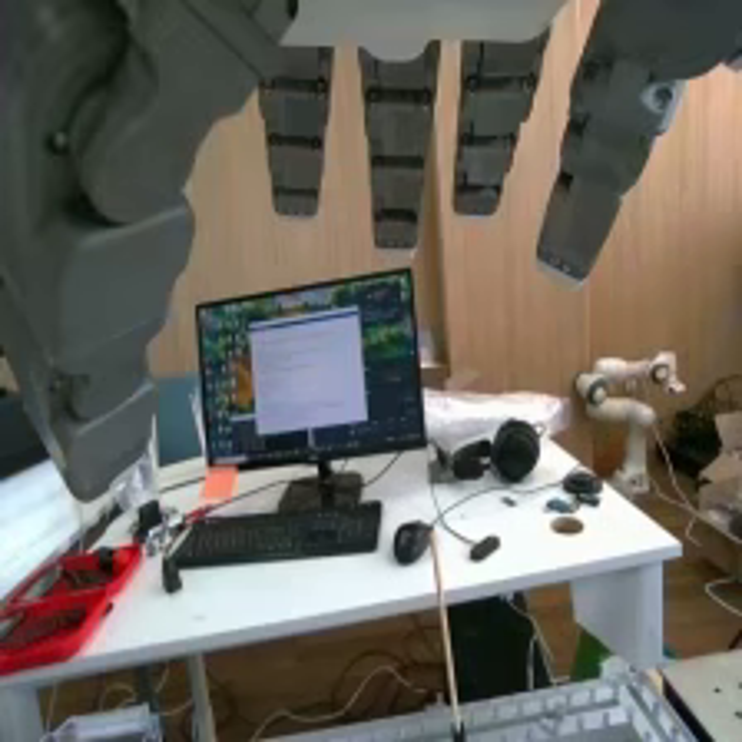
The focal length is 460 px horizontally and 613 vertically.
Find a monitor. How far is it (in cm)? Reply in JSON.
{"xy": [313, 372], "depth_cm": 108.1}
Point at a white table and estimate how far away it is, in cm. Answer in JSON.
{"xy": [299, 594], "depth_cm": 79.5}
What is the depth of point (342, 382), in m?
1.07
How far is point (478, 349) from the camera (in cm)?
252.5
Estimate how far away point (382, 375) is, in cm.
106.3
